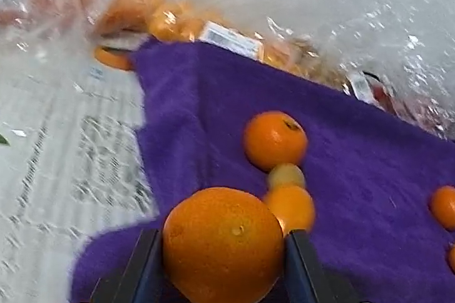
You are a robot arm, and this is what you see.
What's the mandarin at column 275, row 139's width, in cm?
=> ~4.3 cm
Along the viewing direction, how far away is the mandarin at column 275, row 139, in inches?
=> ~9.8 in
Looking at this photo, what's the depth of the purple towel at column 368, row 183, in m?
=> ~0.311 m
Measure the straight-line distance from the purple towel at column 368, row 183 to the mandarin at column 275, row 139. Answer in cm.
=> ~11.5 cm
